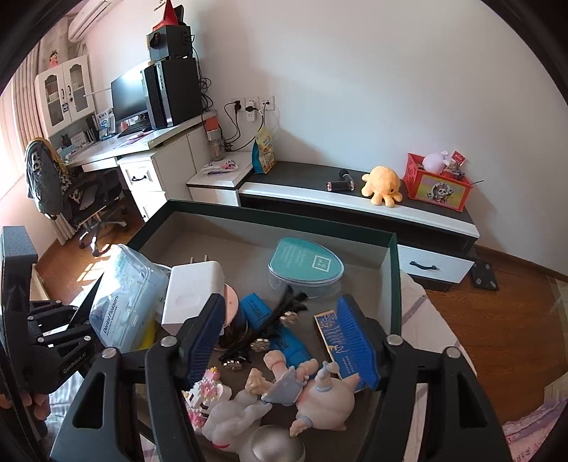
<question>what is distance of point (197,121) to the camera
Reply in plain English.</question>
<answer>Point (197,121) appears at a camera distance of 984 millimetres.</answer>
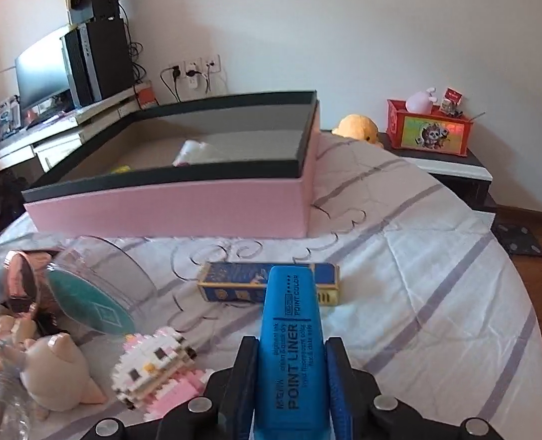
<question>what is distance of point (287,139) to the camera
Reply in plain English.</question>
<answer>Point (287,139) appears at a camera distance of 375 millimetres.</answer>
